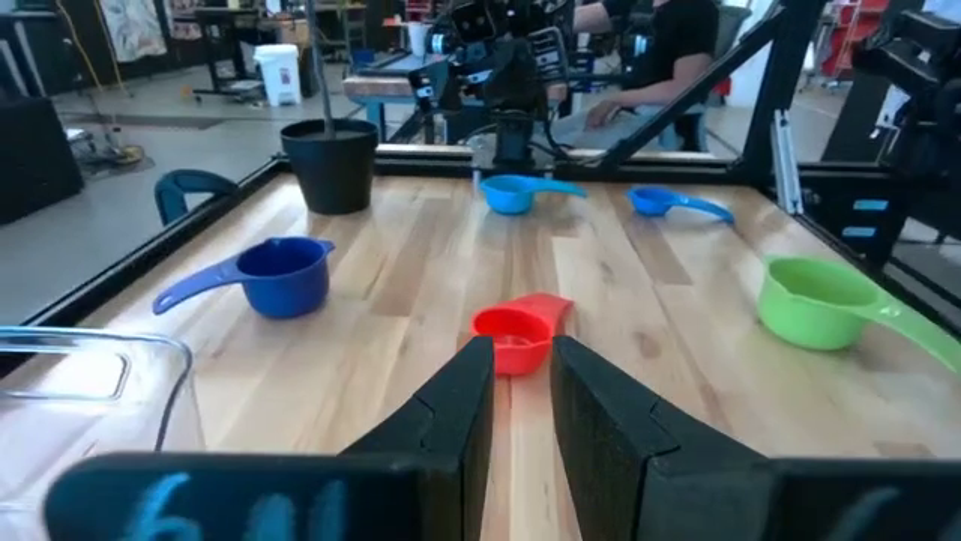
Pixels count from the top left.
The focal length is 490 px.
If a tool must reach the red plastic cup located at (518, 322) from the side not facing the green cup located at (816, 316), is that right or left, from the camera's view?
=> left
Suppose another picture is butted against this photo's left edge. Is the green cup located at (816, 316) nearer that shared border than the opposite edge?
=> no
